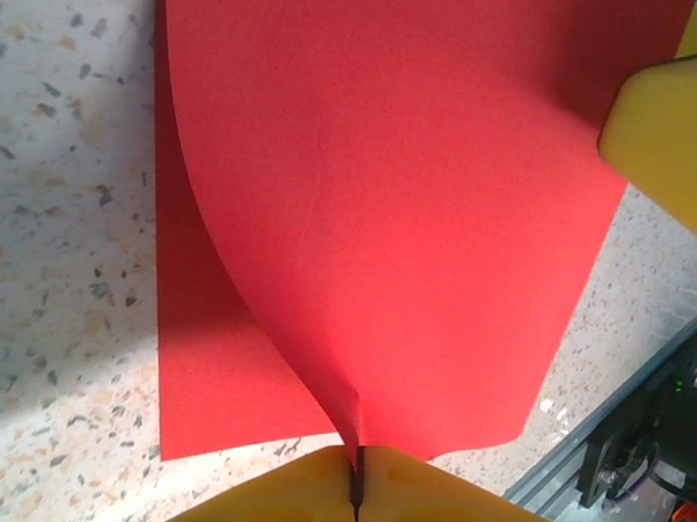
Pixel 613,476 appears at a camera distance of 36 centimeters.
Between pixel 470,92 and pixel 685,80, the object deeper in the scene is pixel 470,92.
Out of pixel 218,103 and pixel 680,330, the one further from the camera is pixel 680,330.
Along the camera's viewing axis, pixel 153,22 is 9 centimeters out.
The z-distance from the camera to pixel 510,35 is 11 centimeters.
